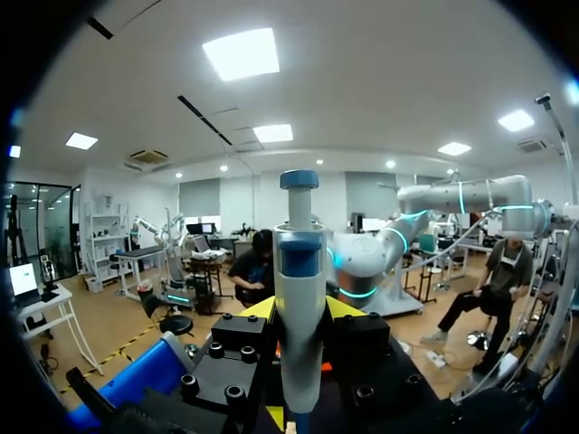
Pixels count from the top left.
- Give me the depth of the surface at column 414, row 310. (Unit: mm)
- 1970 mm.
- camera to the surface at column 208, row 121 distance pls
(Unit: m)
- 2.223 m.
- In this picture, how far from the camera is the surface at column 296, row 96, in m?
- 1.897 m.
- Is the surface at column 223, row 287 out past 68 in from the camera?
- Yes.
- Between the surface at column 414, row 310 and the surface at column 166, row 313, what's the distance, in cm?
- 326.8 cm.
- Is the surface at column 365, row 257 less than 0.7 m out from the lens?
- Yes.
